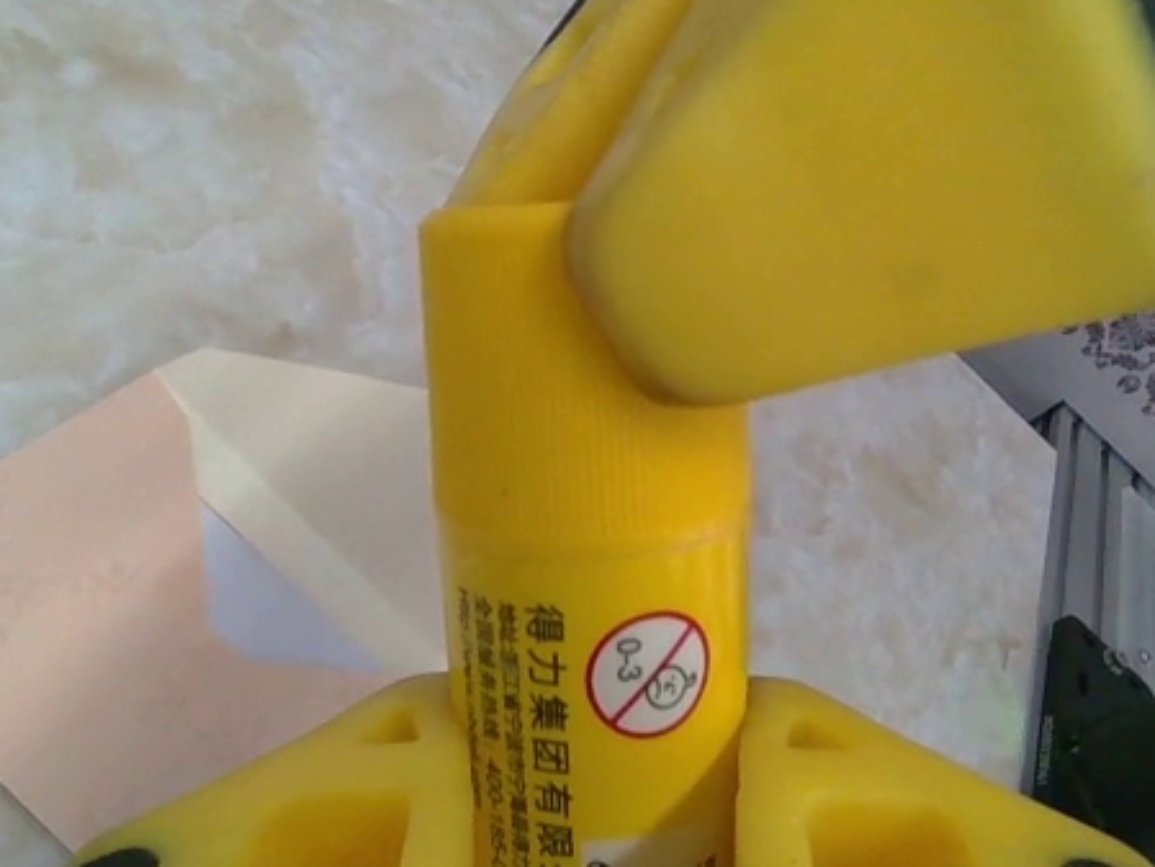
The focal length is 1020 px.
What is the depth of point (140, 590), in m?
0.28
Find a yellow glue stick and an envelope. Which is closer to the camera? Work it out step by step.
Yellow glue stick: pixel (595, 500), depth ≈ 7.1 cm
Envelope: pixel (194, 572), depth ≈ 29.4 cm
Depths: 7.1 < 29.4
Answer: yellow glue stick
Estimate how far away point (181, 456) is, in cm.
31.4
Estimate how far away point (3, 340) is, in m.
0.30
